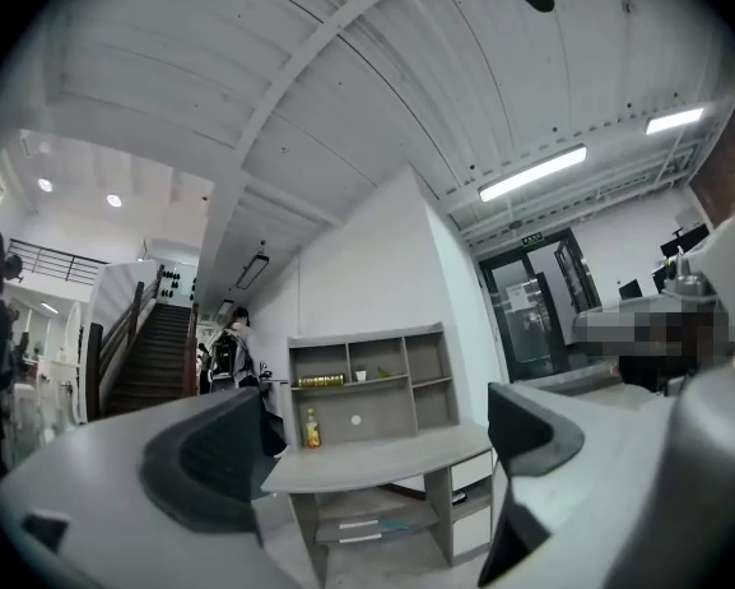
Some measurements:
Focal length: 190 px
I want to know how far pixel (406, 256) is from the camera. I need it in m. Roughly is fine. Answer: 1.5 meters
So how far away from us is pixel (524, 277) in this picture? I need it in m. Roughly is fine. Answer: 2.9 meters
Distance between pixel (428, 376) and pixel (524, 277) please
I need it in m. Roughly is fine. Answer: 3.3 meters
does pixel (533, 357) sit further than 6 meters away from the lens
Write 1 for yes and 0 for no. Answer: 0
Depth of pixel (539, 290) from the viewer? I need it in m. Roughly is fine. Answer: 2.7 meters
